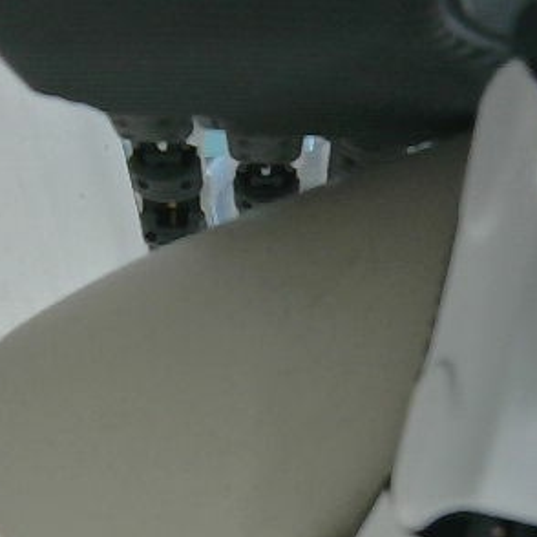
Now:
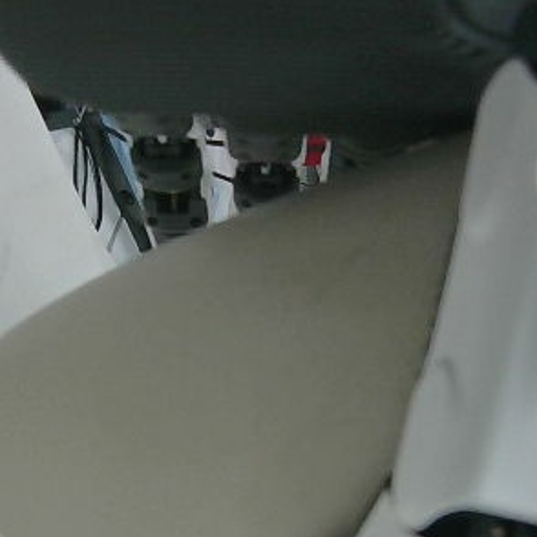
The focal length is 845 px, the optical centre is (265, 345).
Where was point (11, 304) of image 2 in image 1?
out of view
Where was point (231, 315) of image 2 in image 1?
moved
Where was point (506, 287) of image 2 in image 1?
moved
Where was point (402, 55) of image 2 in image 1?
on the gripper
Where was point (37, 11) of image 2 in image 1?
on the gripper
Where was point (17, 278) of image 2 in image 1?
out of view
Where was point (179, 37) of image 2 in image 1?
on the gripper
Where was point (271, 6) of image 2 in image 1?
on the gripper
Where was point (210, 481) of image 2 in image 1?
moved
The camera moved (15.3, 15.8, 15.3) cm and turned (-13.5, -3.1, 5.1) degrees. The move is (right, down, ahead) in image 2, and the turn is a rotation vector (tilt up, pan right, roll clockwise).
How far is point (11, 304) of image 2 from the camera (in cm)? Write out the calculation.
Match in image 1: out of view, so can't triangulate
Depth by eye: about 49.2 cm
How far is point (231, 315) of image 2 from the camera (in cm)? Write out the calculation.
Match in image 1: it moved, so can't triangulate
Depth by eye: about 11.5 cm
